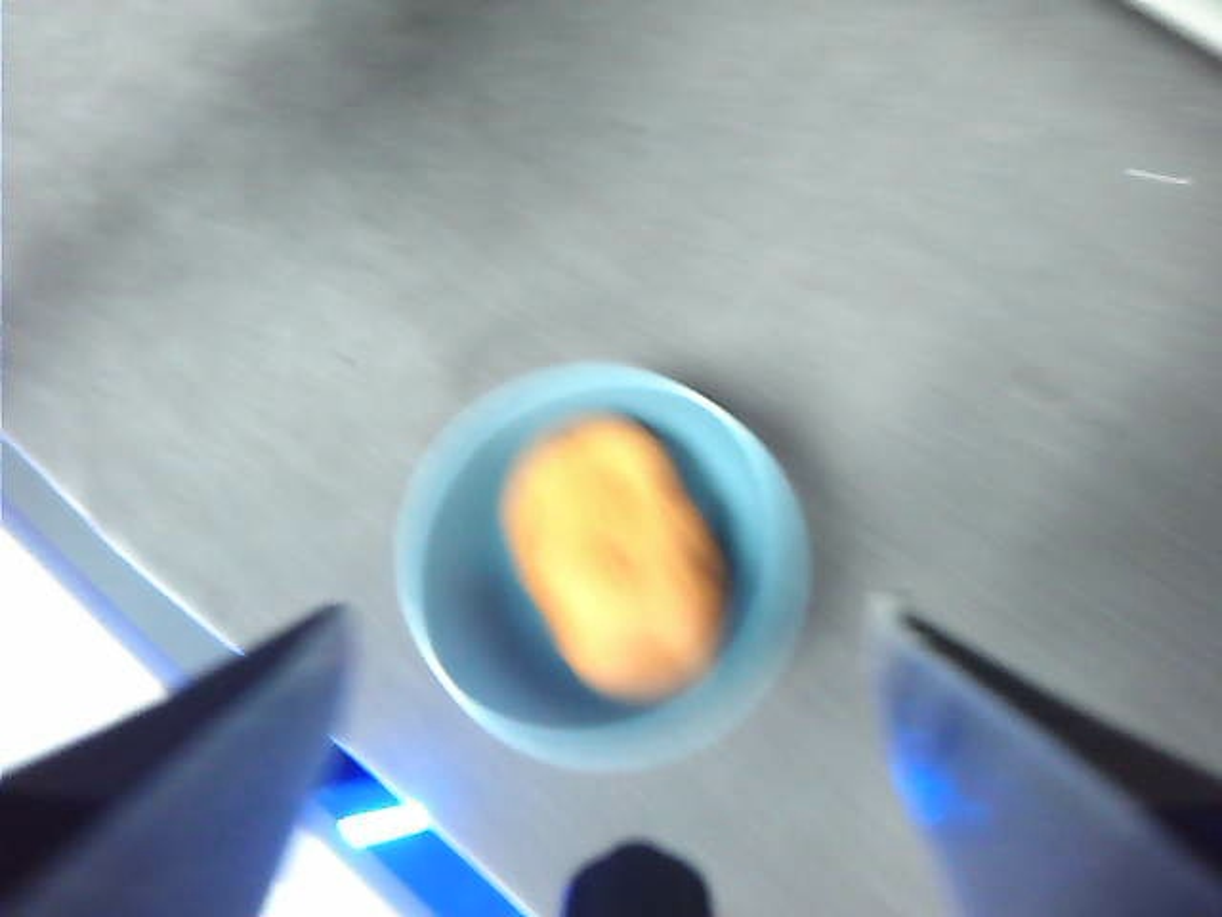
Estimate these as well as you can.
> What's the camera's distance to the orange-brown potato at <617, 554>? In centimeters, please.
Roughly 26.0 centimeters from the viewpoint.
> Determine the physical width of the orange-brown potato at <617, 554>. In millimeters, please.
Looks like 59 millimeters.
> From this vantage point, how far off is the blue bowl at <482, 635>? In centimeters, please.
It's roughly 28.4 centimeters from the lens.
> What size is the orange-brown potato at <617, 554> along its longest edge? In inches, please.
3.5 inches.
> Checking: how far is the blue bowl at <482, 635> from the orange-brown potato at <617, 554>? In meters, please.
Estimated: 0.059 meters.
